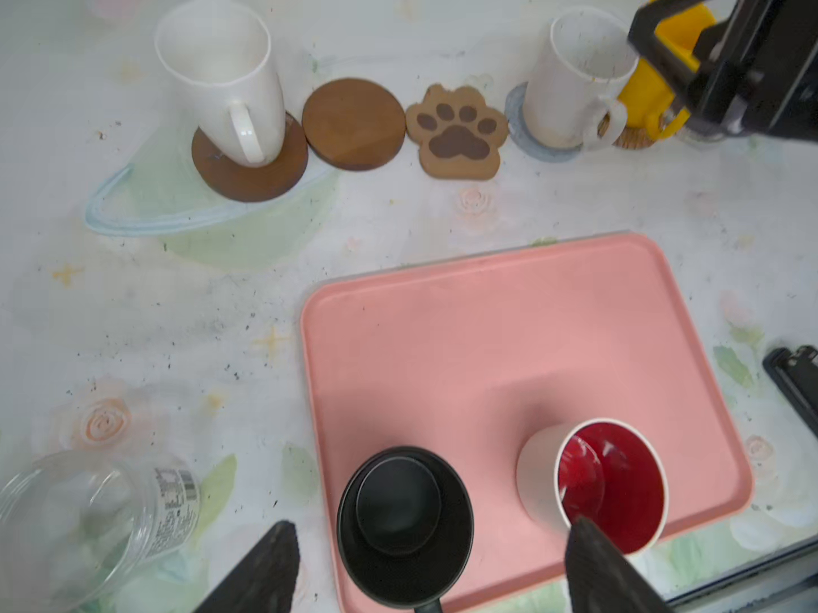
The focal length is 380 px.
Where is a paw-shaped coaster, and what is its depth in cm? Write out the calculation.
Location: (457, 128)
Endpoints: (407, 130), (507, 134)
Span in the image = √((507 − 407)² + (134 − 130)²) = 100 px
Real span ≈ 11.6 cm
Depth = focal length × real span / span in the image = 380 × 11.6 / 100 = 44.1 cm
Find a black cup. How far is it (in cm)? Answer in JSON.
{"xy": [404, 508], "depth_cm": 31.2}
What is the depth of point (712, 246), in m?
0.44
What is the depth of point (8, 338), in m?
0.32
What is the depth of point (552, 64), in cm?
36.5
